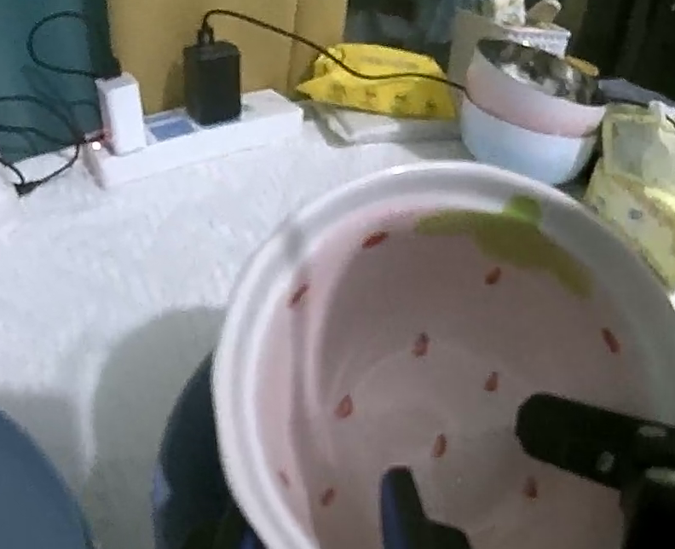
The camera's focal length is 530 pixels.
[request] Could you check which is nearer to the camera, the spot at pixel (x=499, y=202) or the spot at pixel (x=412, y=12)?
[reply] spot at pixel (x=499, y=202)
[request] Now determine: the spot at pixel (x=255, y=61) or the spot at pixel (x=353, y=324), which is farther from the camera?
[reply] spot at pixel (x=255, y=61)
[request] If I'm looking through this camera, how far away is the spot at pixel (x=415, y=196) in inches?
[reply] 5.7
